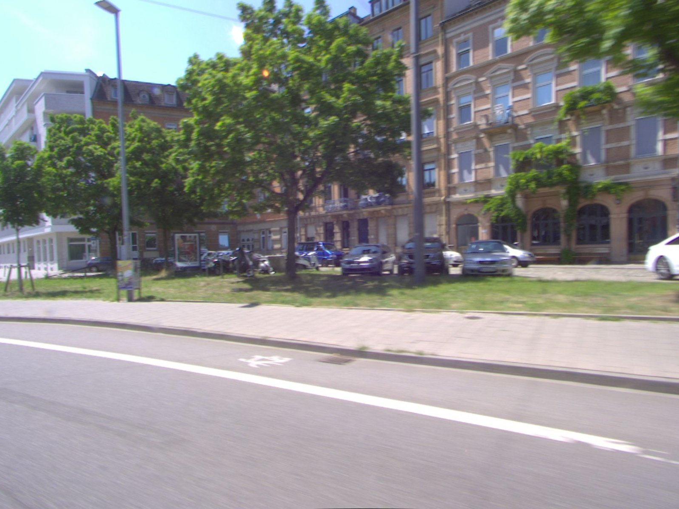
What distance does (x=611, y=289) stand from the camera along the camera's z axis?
376 inches

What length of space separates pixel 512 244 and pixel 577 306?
62.7ft

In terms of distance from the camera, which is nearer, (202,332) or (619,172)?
(202,332)

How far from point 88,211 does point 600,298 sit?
30181mm

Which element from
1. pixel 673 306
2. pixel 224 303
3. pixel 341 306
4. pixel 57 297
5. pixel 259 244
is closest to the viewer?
pixel 673 306

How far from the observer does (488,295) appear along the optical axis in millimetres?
10083

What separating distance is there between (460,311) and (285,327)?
364cm

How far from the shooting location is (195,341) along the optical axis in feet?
26.4

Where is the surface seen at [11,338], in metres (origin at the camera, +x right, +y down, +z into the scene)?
(-6.60, 1.64, 8.80)

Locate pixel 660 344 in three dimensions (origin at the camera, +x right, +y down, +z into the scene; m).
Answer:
(4.52, 1.22, 5.58)

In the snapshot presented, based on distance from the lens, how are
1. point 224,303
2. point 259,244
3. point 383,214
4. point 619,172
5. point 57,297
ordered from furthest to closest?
point 259,244 > point 383,214 > point 619,172 > point 57,297 > point 224,303

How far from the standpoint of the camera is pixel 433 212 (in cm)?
2979

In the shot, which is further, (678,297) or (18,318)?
(18,318)

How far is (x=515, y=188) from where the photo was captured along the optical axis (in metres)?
24.4

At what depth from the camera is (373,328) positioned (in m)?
7.86

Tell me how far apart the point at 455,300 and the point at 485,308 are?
1.00 meters

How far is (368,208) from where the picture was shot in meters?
32.6

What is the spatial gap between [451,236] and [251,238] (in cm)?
2449

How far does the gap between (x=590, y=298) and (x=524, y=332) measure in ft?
10.2

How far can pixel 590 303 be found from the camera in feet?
27.1

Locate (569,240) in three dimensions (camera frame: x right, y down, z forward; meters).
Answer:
(13.33, -0.78, 23.36)

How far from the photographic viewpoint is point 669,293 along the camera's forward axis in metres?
8.06

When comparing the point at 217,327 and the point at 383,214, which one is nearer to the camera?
the point at 217,327
